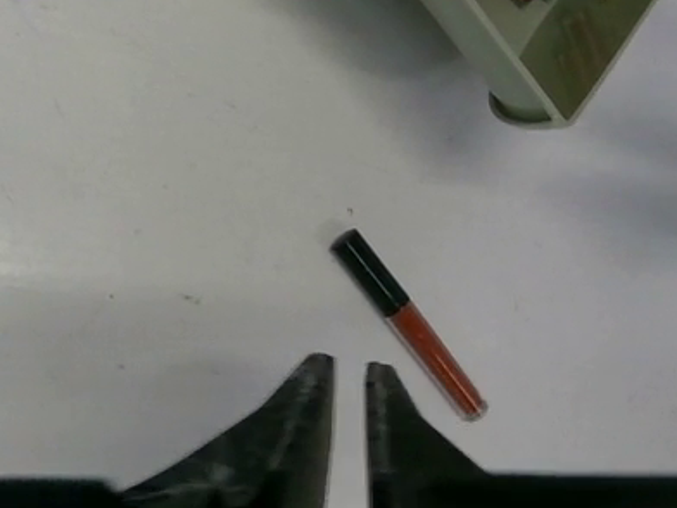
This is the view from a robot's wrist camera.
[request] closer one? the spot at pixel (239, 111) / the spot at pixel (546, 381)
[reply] the spot at pixel (239, 111)
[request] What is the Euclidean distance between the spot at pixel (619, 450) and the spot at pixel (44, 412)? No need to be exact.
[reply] 29 centimeters
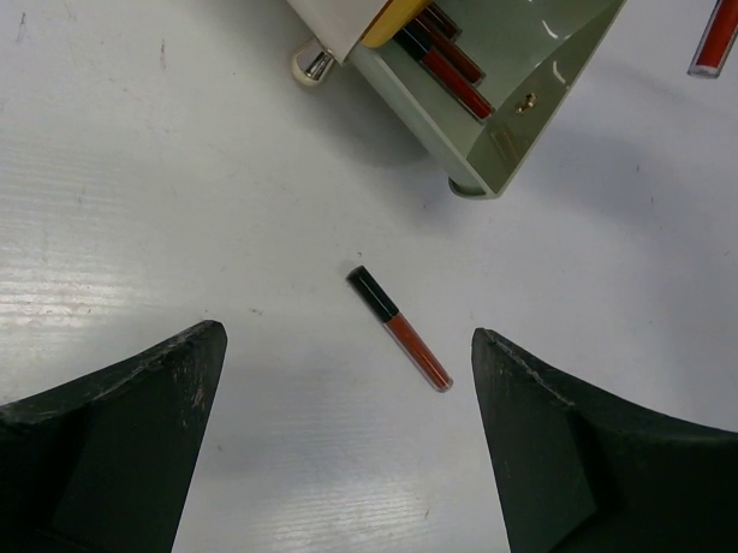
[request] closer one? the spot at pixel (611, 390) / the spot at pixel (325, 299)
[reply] the spot at pixel (325, 299)
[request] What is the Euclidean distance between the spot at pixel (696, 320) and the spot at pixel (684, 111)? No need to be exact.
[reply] 23 centimeters
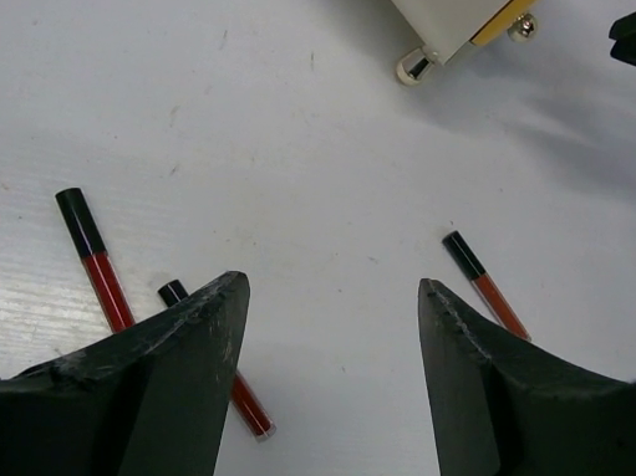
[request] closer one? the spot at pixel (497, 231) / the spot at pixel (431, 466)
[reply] the spot at pixel (431, 466)
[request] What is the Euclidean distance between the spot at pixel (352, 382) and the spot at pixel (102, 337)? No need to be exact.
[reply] 15 centimeters
